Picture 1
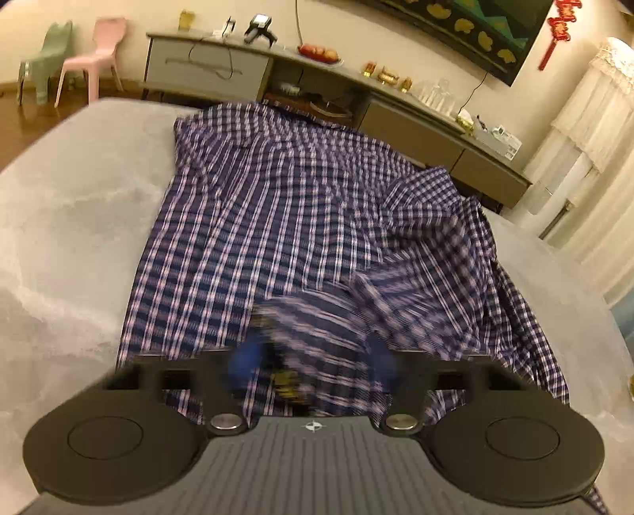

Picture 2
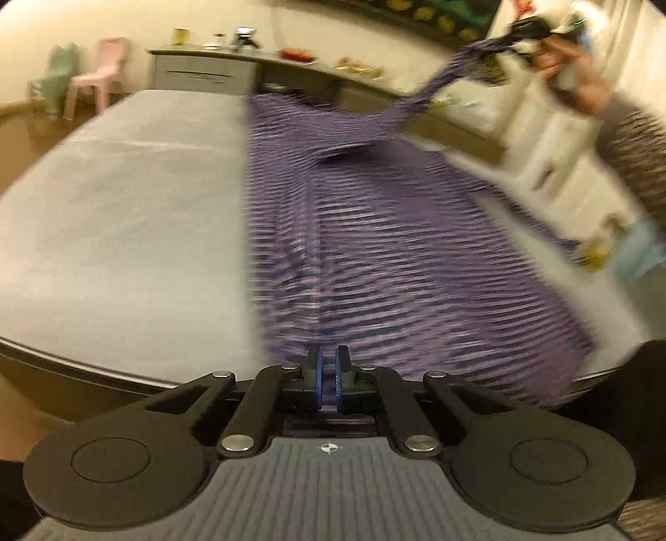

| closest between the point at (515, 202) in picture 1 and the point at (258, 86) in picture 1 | The point at (258, 86) in picture 1 |
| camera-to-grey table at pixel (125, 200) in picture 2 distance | 11.2 in |
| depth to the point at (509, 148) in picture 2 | 69.1 in |
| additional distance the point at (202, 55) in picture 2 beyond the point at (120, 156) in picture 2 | 34.3 in |
